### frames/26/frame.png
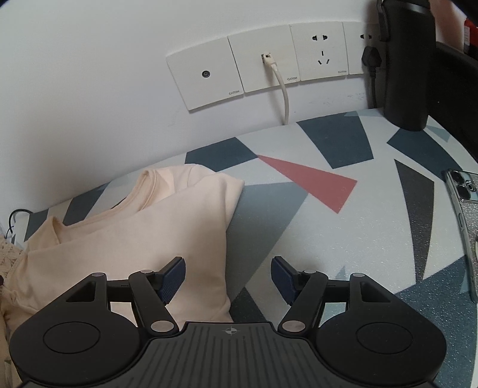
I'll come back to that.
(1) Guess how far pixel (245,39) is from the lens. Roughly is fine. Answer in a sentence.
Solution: The photo places pixel (245,39) at a depth of 24 cm.
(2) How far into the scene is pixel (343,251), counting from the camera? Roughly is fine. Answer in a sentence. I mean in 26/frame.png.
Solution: The photo places pixel (343,251) at a depth of 19 cm.
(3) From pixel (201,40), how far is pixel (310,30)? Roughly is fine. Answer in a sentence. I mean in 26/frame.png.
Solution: The real-world distance between pixel (201,40) and pixel (310,30) is approximately 15 cm.
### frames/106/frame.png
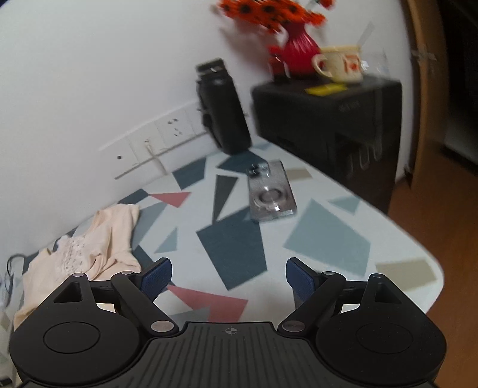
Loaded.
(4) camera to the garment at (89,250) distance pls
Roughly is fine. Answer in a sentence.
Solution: The photo places the garment at (89,250) at a depth of 39 cm.
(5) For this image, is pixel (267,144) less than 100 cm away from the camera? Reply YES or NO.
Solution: YES
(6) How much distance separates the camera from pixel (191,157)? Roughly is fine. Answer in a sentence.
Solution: The camera depth at pixel (191,157) is 63 cm.
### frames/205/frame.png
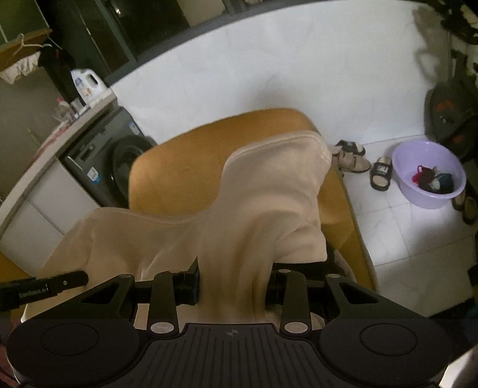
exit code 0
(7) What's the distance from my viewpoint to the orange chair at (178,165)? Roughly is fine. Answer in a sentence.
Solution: Measured from the camera, the orange chair at (178,165) is 45 cm away.
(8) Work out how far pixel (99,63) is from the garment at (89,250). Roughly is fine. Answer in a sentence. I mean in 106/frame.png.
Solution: As the crow flies, pixel (99,63) to the garment at (89,250) is 45 cm.
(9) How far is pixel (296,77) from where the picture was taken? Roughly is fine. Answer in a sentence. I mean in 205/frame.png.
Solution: The depth of pixel (296,77) is 127 cm.
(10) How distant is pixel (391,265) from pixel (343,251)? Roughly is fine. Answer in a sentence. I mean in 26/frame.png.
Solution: Measured point to point, pixel (343,251) and pixel (391,265) are 5 cm apart.
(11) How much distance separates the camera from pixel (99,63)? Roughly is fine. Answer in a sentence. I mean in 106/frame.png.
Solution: The distance between the lens and pixel (99,63) is 41 cm.
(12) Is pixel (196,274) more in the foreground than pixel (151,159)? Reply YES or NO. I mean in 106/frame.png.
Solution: YES
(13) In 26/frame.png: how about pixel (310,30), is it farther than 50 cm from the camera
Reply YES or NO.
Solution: NO
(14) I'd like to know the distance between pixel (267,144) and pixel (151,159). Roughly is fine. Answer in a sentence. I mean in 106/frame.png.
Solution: In the real scene, pixel (267,144) and pixel (151,159) are separated by 32 cm, point to point.
